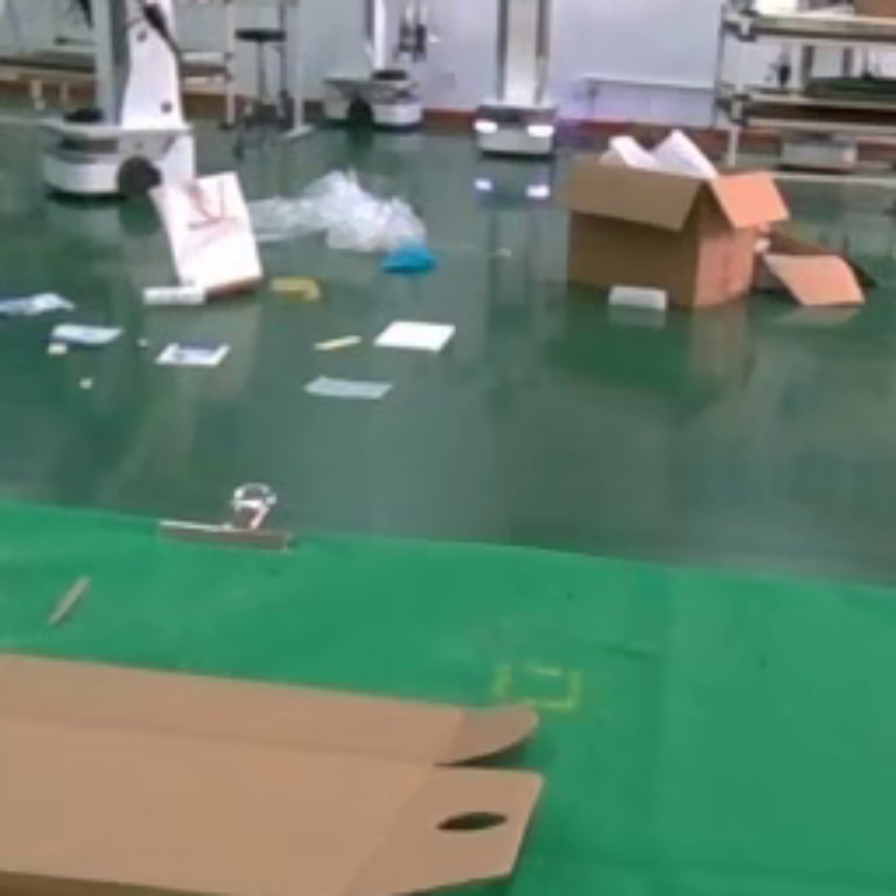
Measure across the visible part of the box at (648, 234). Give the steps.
Actual span ~ 55.7 cm
Edges: (573, 229), (758, 242)
Span in the image = sqrt((758 - 573)**2 + (242 - 229)**2) = 185 px
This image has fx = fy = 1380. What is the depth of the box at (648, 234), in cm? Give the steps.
Distance from the camera = focal length * actual span / span in the image = 1380 * 55.7 / 185 = 415.5 cm
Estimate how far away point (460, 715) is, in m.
0.596
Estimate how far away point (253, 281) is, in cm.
396.9
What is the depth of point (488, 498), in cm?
280.3
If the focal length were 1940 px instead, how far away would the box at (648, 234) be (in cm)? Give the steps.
Distance from the camera = focal length * actual span / span in the image = 1940 * 55.7 / 185 = 584.1 cm
